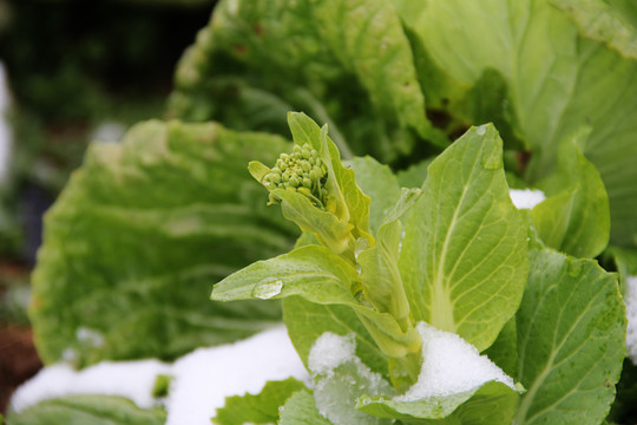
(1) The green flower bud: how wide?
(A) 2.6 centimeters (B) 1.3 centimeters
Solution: (A) 2.6 centimeters
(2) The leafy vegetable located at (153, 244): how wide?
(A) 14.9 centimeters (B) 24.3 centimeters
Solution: (A) 14.9 centimeters
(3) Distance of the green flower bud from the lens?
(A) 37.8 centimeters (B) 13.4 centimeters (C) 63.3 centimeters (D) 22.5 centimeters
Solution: (A) 37.8 centimeters
